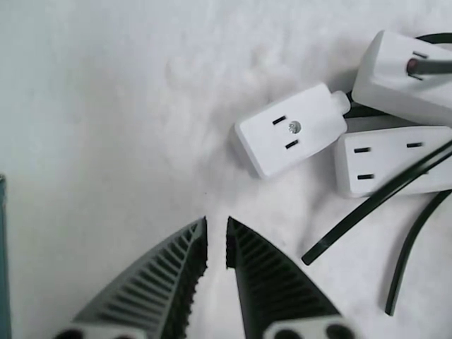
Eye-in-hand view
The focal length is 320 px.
the outlet seen at (292, 138) longest dimension - 4.4 cm
the outlet seen at (292, 138) depth (from camera) - 12.4 cm
the outlet seen at (292, 138) width - 2.4 cm
